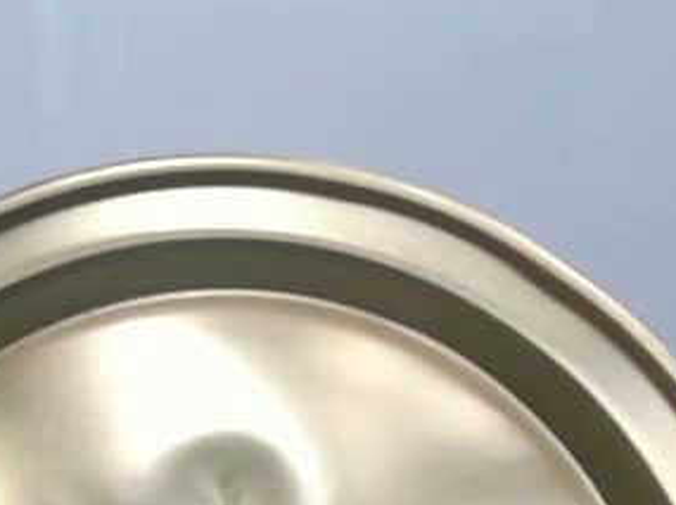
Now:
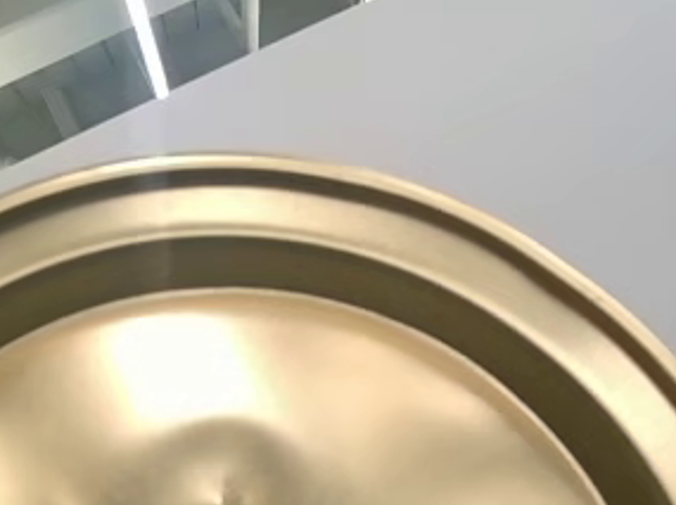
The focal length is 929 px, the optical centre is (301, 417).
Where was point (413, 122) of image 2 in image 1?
out of view
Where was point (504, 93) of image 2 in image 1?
out of view
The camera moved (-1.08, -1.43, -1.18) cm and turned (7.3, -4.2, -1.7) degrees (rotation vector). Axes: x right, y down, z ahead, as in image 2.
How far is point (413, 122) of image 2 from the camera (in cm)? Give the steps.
Match in image 1: out of view, so can't triangulate
Depth ≈ 31.2 cm
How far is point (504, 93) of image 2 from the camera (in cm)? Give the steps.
Match in image 1: out of view, so can't triangulate
Depth ≈ 31.6 cm
